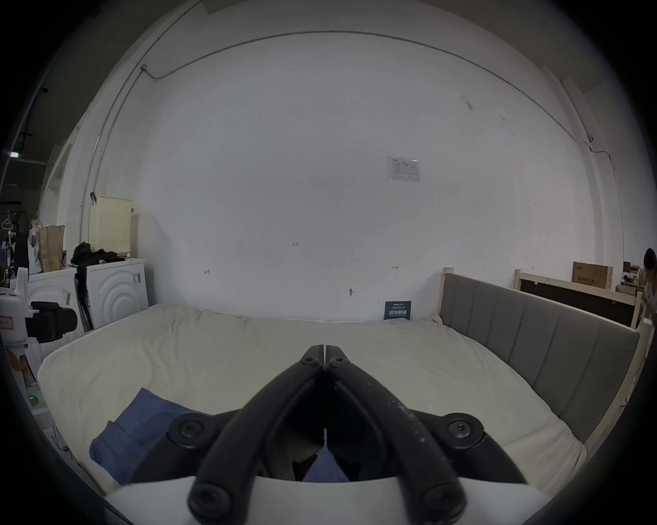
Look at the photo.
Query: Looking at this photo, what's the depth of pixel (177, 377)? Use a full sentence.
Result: In camera coordinates, pixel (177, 377) has a depth of 18 inches.
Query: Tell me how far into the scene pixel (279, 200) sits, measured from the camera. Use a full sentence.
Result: Pixel (279, 200) sits 45 inches from the camera.
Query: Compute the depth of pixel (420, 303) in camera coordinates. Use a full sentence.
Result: The camera's distance to pixel (420, 303) comes out to 46 inches.
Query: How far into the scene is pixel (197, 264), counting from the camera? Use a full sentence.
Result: In camera coordinates, pixel (197, 264) has a depth of 47 inches.
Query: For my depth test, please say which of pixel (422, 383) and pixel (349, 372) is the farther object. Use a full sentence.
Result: From the camera's viewpoint, the farther of pixel (422, 383) and pixel (349, 372) is pixel (422, 383).
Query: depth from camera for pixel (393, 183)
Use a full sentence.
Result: From where the picture was taken, pixel (393, 183) is about 44 inches away.
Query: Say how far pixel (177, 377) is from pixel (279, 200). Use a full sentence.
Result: Pixel (177, 377) and pixel (279, 200) sit about 42 inches from each other.
